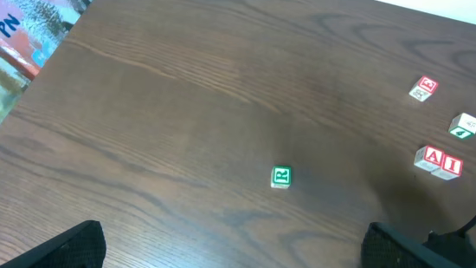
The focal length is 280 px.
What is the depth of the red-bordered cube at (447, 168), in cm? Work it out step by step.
True size ≈ 3.9 cm
Edge pixels: (443, 179), (452, 157)
Apparent size = sqrt((452 - 443)^2 + (179 - 157)^2) = 24 px
Distance = focal length * true size / apparent size = 280 * 3.9 / 24 = 45.5 cm
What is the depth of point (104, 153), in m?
0.525
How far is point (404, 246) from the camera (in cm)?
7.4
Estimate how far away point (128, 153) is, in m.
0.523
